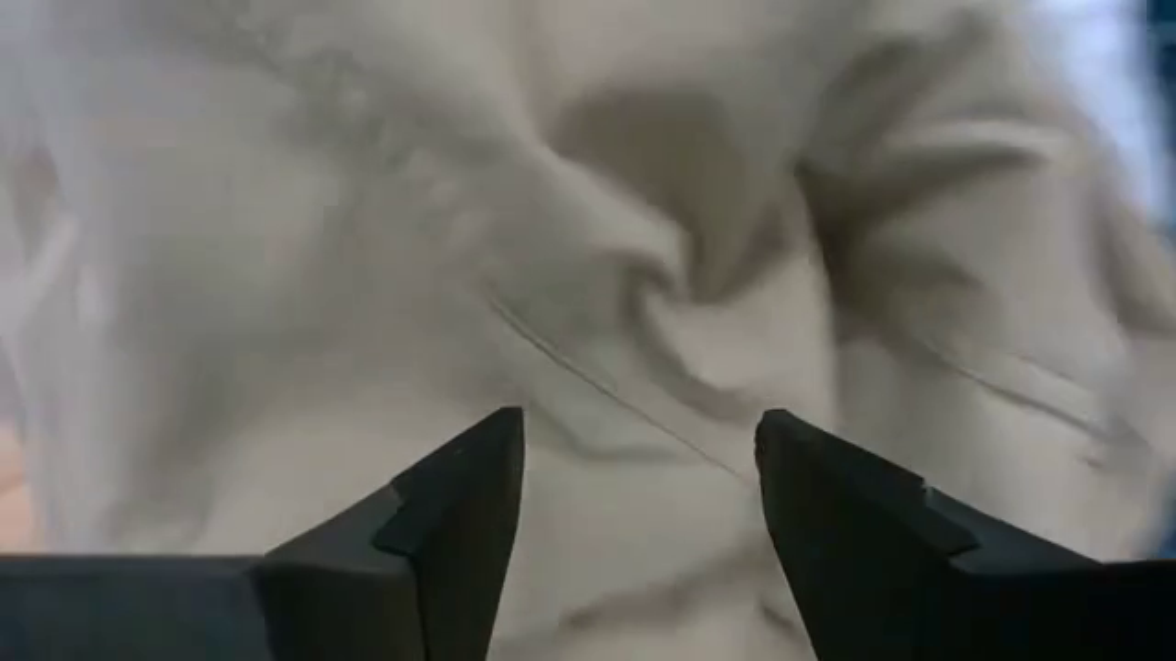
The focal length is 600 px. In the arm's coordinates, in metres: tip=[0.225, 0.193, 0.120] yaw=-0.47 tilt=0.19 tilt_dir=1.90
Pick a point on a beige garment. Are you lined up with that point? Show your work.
Beige garment: at (644, 276)
Going straight down, the gripper lands at: (663, 313)
Offset right in the picture ≈ -0.008 m
Offset up in the picture ≈ 0.015 m
Picture right, in the arm's axes = (cos(yaw), sin(yaw)) = (cos(-0.47), sin(-0.47)) = (0.892, -0.453)
Picture up, in the arm's axes = (-sin(yaw), cos(yaw)) = (0.453, 0.892)
Move = offset right × picture right + offset up × picture up = -0.008 × (0.892, -0.453) + 0.015 × (0.453, 0.892) = (0.000, 0.017) m
New position = tip + move = (0.225, 0.193) + (0.000, 0.017) = (0.225, 0.210) m
Distance to move = √(0.000² + 0.017²) = 0.017 m
Lined up (within 0.02 m)? 0.017 < 0.02, so yes
